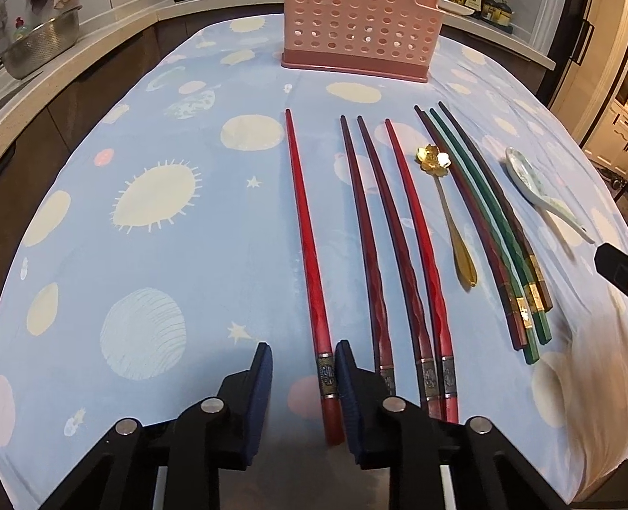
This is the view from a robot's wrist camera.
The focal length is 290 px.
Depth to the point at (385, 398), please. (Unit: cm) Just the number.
7.9
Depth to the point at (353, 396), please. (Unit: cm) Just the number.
8.3
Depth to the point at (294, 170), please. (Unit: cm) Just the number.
18.5
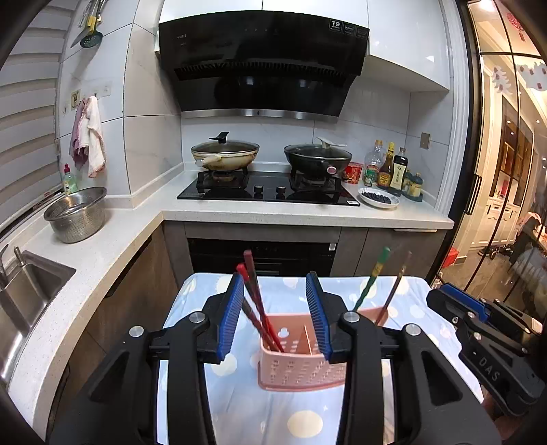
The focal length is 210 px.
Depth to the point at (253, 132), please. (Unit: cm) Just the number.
112.9
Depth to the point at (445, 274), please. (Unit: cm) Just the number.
161.5
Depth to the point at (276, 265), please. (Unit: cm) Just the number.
83.8
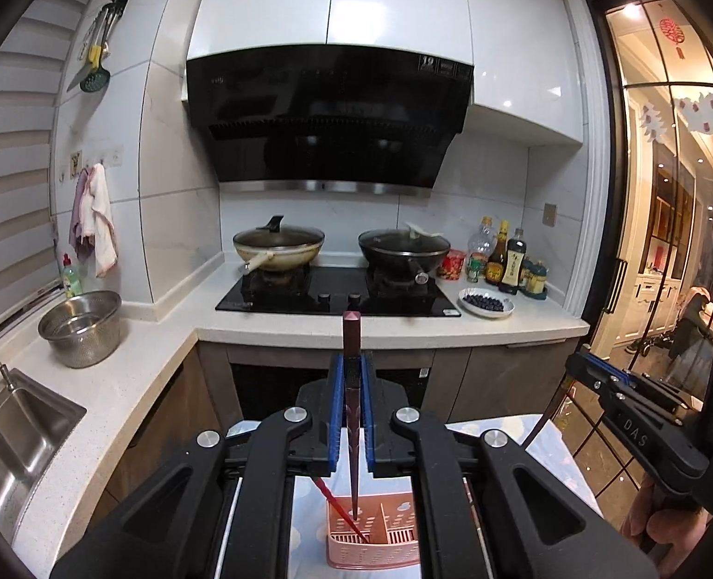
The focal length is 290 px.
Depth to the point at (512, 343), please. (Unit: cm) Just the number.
77.5
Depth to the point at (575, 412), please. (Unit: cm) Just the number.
106.2
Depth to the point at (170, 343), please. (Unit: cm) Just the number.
59.8
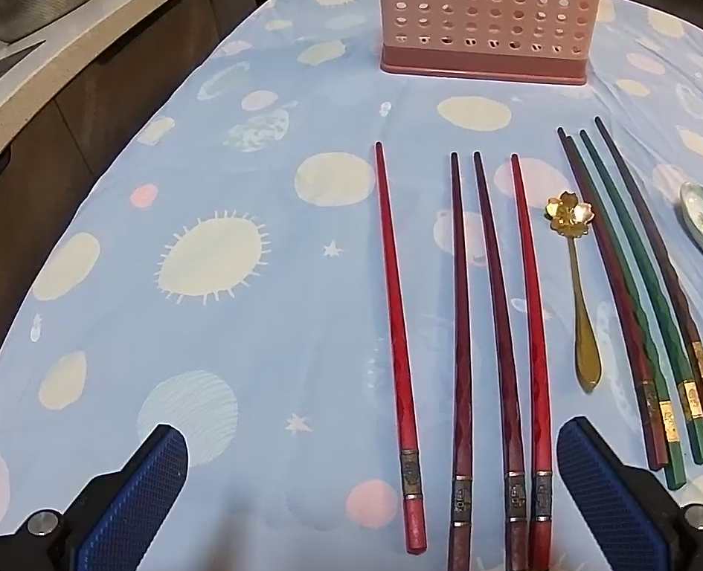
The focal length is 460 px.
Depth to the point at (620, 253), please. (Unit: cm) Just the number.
21.6
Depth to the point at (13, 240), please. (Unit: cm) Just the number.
39.0
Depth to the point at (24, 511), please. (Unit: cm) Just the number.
15.6
